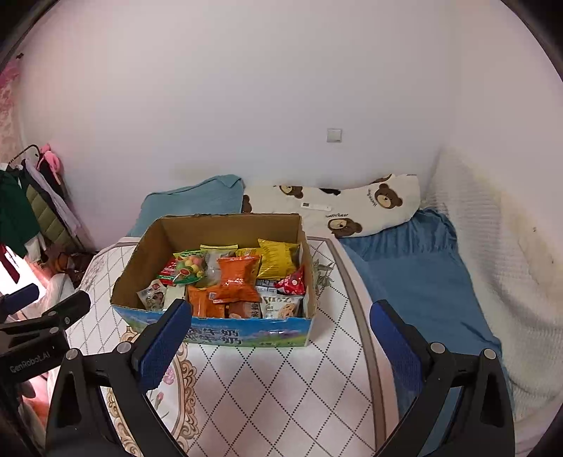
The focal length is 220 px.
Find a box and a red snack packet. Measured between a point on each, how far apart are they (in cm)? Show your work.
Box: at (171, 233), depth ≈ 47.8 cm
Red snack packet: at (292, 284), depth ≈ 37.9 cm
Difference in the image plane ≈ 30.0 cm
Depth difference = 47.8 − 37.9 = 9.9 cm
Distance = √(difference in the image plane² + depth difference²) = √(30.0² + 9.9²) = 31.6 cm
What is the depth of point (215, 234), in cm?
48.3
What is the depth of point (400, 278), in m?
0.83
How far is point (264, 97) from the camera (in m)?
0.93
